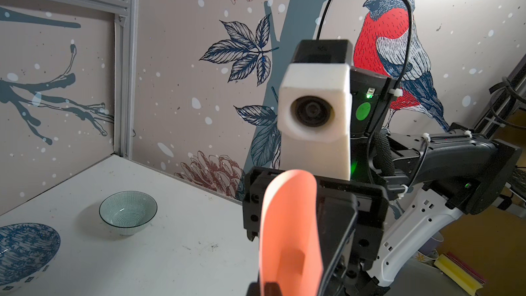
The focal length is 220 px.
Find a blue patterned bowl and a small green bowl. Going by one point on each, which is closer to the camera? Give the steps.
Blue patterned bowl: at (5, 254), depth ≈ 38.9 cm
Small green bowl: at (127, 212), depth ≈ 54.1 cm
Comparison: 38.9 < 54.1
Closer to the camera: blue patterned bowl
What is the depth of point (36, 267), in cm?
39.4
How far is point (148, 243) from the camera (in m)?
0.519
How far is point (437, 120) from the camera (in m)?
0.634
